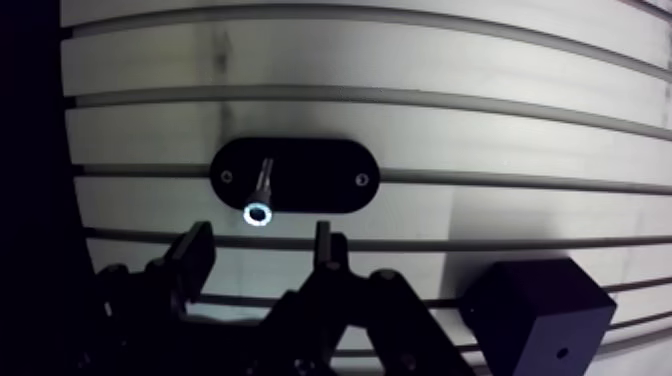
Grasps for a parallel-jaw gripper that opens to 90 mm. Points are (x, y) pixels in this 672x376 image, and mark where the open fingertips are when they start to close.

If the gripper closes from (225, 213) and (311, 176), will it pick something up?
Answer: Yes

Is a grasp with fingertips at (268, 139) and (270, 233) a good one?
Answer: Yes

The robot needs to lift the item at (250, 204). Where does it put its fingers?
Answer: [[252, 134], [269, 238]]

